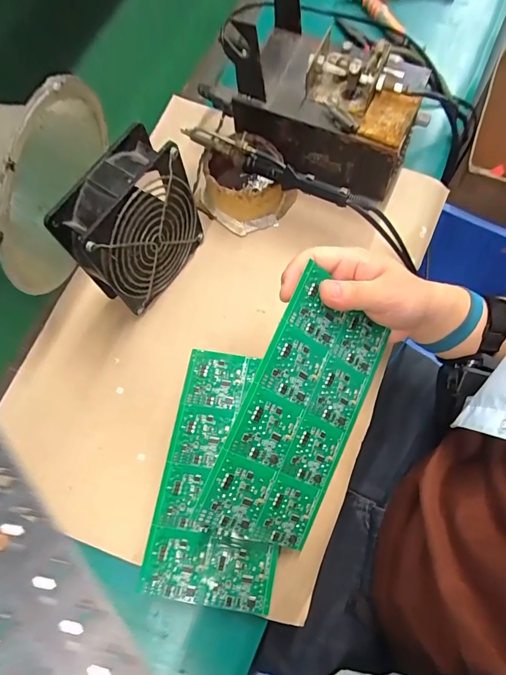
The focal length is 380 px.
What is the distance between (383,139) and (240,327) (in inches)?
8.90

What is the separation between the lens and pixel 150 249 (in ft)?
1.24

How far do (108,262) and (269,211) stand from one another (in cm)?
18.2

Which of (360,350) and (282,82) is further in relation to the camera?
(282,82)

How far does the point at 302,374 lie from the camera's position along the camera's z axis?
31.2 centimetres

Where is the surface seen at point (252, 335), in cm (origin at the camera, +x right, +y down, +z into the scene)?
(0.2, 0.4, 40.5)

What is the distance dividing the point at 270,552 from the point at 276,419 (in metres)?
0.12

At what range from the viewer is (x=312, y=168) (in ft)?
1.49

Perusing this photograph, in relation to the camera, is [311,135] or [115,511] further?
[311,135]

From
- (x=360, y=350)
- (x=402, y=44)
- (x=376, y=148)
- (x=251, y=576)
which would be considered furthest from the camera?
(x=402, y=44)

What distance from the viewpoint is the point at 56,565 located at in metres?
0.14

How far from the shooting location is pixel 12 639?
12.5cm

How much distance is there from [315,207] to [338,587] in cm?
45.1

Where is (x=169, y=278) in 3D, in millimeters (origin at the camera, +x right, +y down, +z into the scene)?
(-85, -55, 429)

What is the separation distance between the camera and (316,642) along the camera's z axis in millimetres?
395

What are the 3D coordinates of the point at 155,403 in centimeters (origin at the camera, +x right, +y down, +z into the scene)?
(-9.7, 7.2, 39.0)

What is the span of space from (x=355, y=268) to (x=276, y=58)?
0.27 meters

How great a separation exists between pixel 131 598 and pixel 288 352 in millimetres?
252

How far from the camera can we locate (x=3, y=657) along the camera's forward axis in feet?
0.40

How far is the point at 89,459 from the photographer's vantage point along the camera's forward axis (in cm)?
36.6

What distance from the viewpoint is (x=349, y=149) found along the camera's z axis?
411 millimetres

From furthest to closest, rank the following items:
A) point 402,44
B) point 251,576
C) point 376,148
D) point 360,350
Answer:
point 402,44 → point 376,148 → point 360,350 → point 251,576
